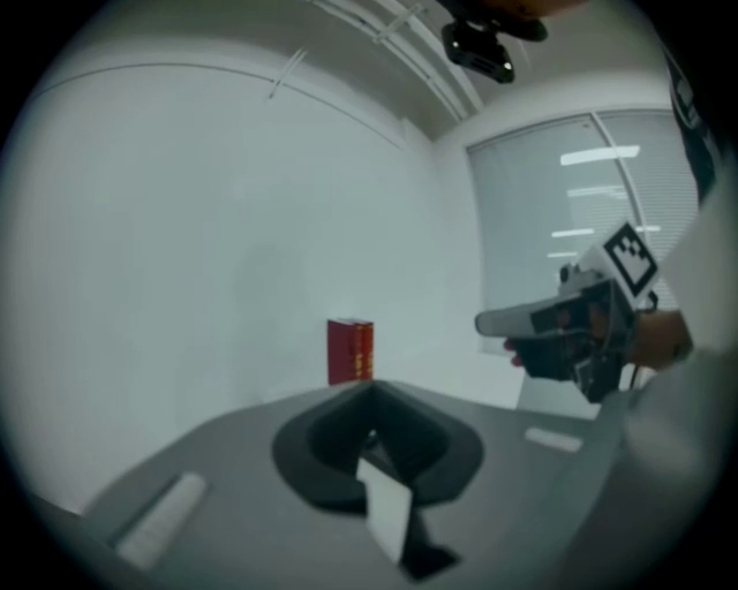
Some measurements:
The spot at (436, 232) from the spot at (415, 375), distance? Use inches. About 38.1 in.
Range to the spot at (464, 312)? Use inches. About 44.1 in.
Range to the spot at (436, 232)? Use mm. About 1174 mm.
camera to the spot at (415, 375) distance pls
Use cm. About 73.4 cm.
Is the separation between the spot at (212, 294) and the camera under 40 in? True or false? True.
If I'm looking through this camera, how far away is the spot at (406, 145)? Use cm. About 100.8 cm.
